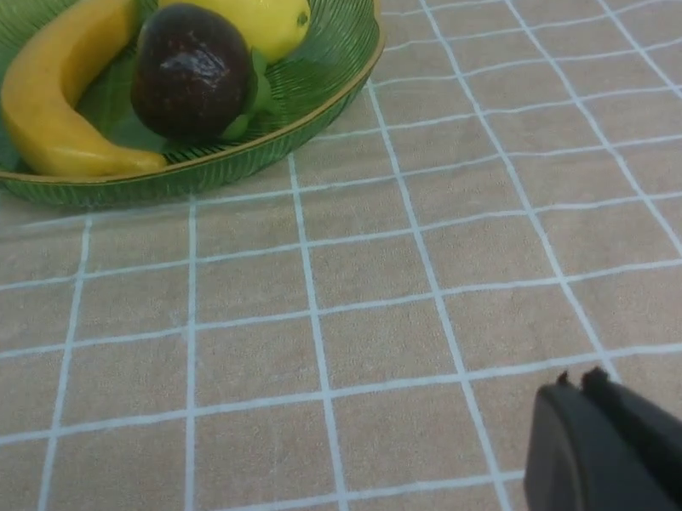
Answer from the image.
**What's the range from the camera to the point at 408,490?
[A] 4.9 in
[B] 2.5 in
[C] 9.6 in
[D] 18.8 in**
[C]

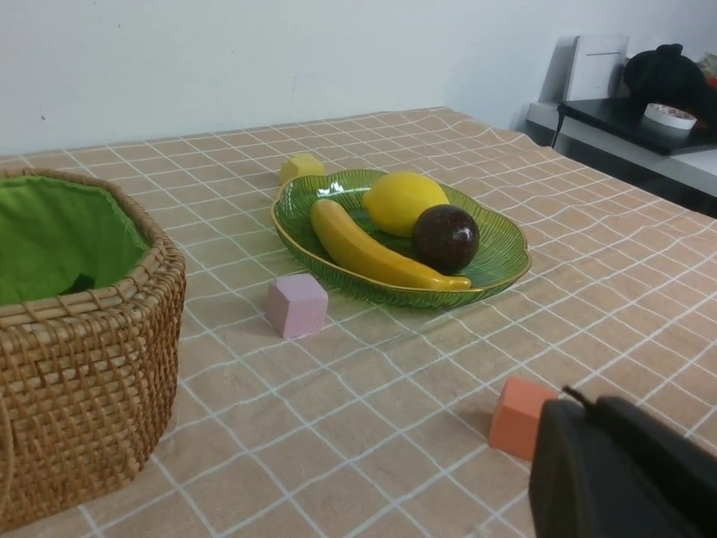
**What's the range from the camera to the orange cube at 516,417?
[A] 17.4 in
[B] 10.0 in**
[A]

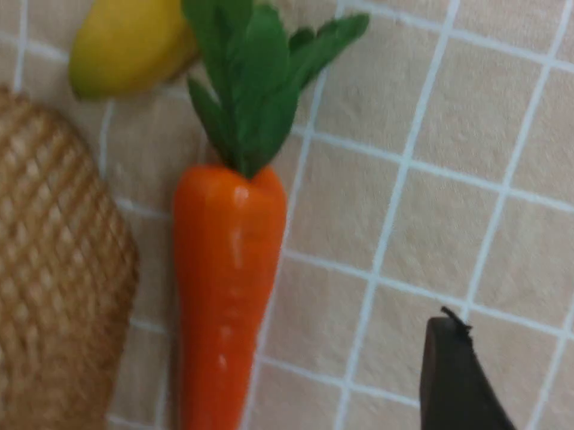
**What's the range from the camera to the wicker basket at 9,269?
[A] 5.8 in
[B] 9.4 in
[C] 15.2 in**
[A]

